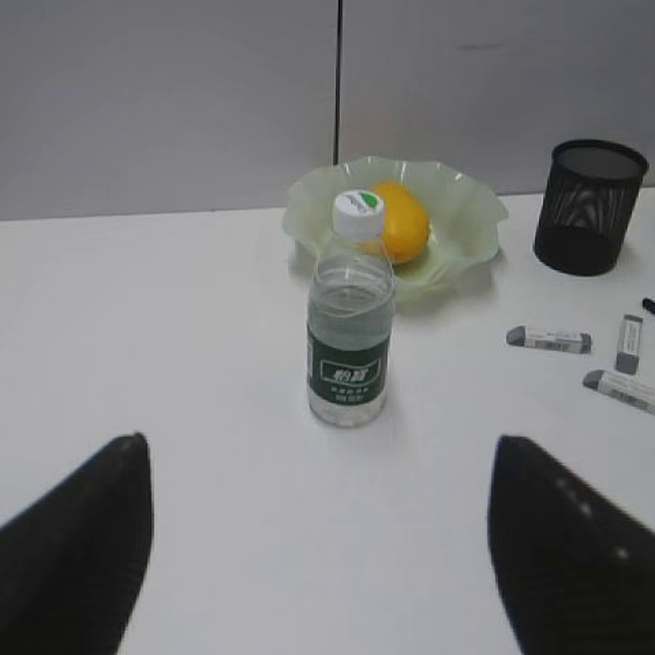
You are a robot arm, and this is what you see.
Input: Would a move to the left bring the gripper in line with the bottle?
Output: no
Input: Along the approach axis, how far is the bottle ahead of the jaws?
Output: about 30.7 centimetres
